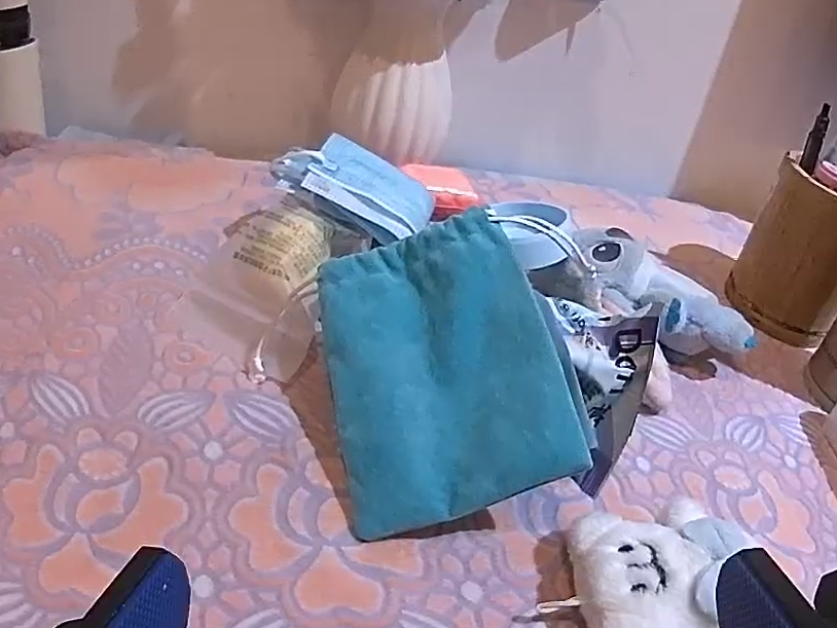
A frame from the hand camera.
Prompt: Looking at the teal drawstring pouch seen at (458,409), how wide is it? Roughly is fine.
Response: About 4 in.

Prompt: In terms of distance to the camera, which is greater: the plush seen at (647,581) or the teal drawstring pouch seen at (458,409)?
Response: The teal drawstring pouch.

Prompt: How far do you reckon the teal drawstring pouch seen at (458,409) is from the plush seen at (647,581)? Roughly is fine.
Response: About 4 in.

